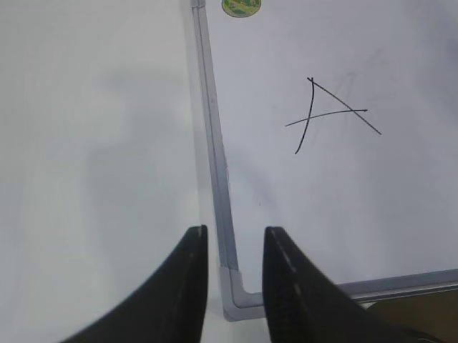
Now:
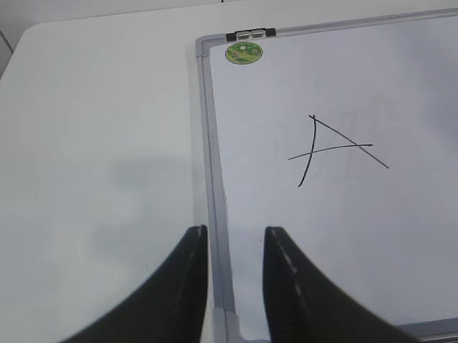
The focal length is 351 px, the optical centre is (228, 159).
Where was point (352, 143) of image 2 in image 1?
[348, 108]
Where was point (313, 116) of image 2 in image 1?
[312, 78]
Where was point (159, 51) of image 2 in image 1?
[152, 0]
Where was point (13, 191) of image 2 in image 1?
[21, 158]
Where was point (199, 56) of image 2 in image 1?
[194, 8]
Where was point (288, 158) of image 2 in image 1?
[285, 125]
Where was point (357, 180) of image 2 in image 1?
[350, 146]
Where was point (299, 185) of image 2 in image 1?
[296, 152]
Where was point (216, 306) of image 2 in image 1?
[222, 266]
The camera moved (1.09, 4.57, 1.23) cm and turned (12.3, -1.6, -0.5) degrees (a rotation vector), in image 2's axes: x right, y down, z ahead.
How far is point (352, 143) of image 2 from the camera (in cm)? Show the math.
Match in image 1: (348, 108)
Lens distortion: small
Corrected for the turn = (348, 108) rotated by (-12.3, 1.6, 0.5) degrees = (358, 185)
Disparity in y = 185 - 143 = 42 px
Pixels from centre = 185 - 159 = 26 px
Depth = (focal length · move down - pixels from centre · move ahead) / disparity = (351 · 4.57 - 26 · 1.23) / 42 = (1604.07 - 31.98) / 42 = 1572.09 / 42 = 37.4 cm
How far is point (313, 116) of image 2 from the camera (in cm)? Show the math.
Match in image 1: (312, 78)
Lens distortion: small
Corrected for the turn = (312, 78) rotated by (-12.3, 1.6, 0.5) degrees = (321, 155)
Disparity in y = 155 - 116 = 39 px
Pixels from centre = 155 - 159 = -4 px
Depth = (focal length · move down - pixels from centre · move ahead) / disparity = (351 · 4.57 - (-4) · 1.23) / 39 = (1604.07 - (-4.92)) / 39 = 1608.99 / 39 = 41.3 cm
